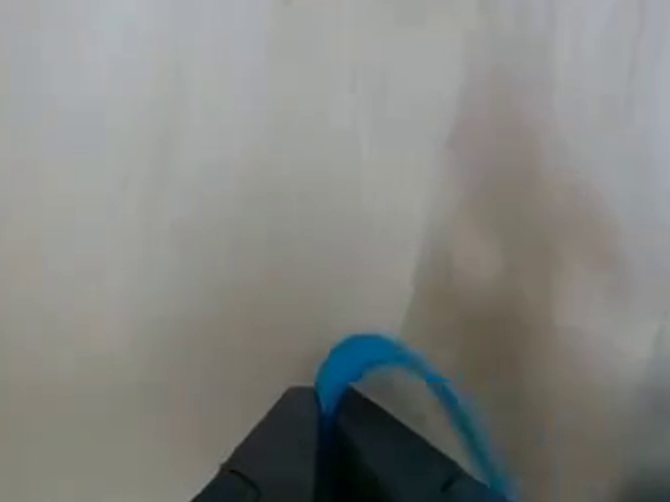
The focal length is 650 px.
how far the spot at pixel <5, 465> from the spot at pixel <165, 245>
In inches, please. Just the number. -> 1.8
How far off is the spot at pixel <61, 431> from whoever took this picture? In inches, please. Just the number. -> 4.0
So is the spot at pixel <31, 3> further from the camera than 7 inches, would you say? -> nope
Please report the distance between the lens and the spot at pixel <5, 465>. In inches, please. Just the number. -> 3.9
